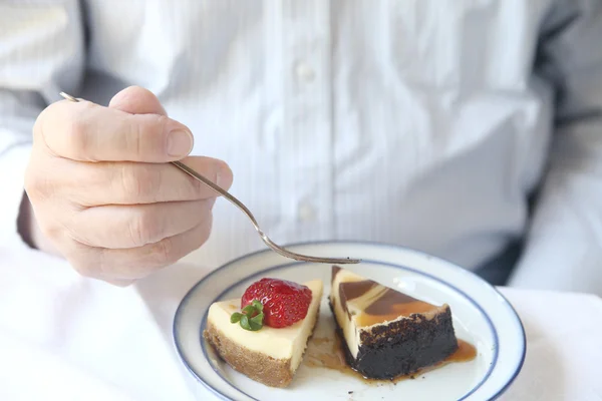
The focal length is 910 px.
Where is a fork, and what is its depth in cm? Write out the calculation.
Location: (250, 216)
Edge pixels: (60, 92), (349, 264)
Size in pixels = √((349 - 60)² + (264 - 92)²) = 336 px
Real size ≈ 16.9 cm
Distance = focal length × real size / size in pixels = 910 × 16.9 / 336 = 45.8 cm
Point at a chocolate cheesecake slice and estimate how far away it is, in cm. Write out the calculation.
Location: (388, 327)
Edge pixels: (330, 298), (446, 357)
Size in pixels = √((446 - 330)² + (357 - 298)²) = 130 px
Real size ≈ 6.4 cm
Distance = focal length × real size / size in pixels = 910 × 6.4 / 130 = 44.8 cm
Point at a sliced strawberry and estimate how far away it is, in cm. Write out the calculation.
Location: (279, 301)
Edge pixels: (243, 294), (308, 308)
Size in pixels = √((308 - 243)² + (308 - 294)²) = 66 px
Real size ≈ 3.3 cm
Distance = focal length × real size / size in pixels = 910 × 3.3 / 66 = 45.5 cm
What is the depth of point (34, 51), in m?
0.550
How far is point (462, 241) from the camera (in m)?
0.578
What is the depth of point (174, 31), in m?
0.543
